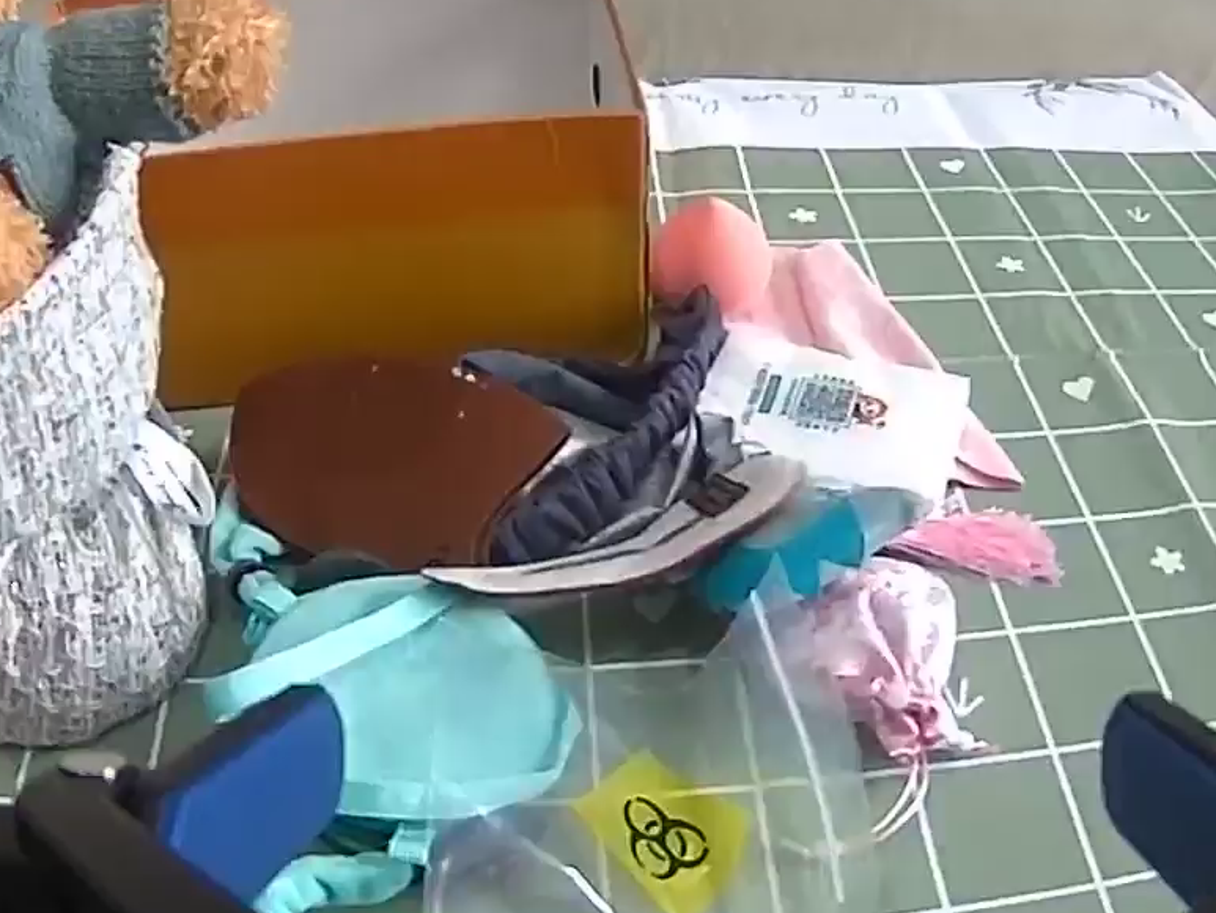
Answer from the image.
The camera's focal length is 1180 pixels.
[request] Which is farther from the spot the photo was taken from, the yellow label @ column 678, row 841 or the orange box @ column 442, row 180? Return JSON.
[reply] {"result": "orange box"}
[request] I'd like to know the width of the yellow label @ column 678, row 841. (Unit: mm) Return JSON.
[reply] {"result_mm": 44}
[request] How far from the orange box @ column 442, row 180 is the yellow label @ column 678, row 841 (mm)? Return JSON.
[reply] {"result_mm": 237}
